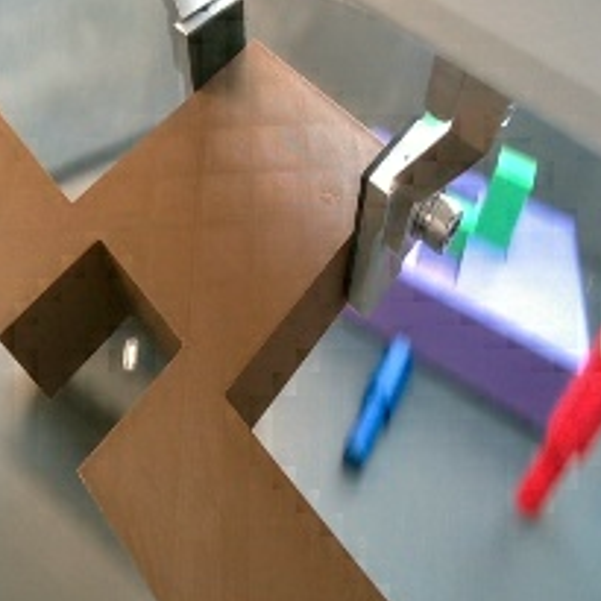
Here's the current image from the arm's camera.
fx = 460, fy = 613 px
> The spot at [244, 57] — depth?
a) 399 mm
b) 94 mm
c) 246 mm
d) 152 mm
d
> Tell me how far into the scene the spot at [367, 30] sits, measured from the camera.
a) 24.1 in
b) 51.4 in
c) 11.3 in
a
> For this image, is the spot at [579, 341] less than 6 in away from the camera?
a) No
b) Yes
a
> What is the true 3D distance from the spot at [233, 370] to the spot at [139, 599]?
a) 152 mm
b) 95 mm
a
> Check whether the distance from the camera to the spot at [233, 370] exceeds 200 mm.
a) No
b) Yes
a
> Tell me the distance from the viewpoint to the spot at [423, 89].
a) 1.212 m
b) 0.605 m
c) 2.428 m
b
